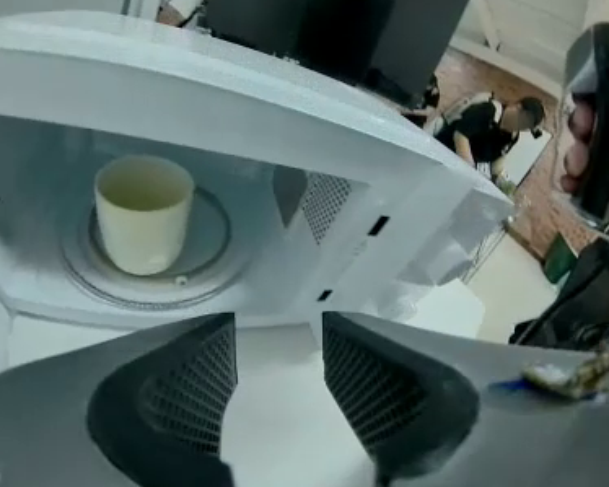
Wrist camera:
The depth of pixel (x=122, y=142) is 30 centimeters.
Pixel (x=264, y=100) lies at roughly 10 centimeters from the camera.
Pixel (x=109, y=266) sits 22 centimeters from the camera.
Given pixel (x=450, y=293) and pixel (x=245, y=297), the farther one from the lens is pixel (x=450, y=293).
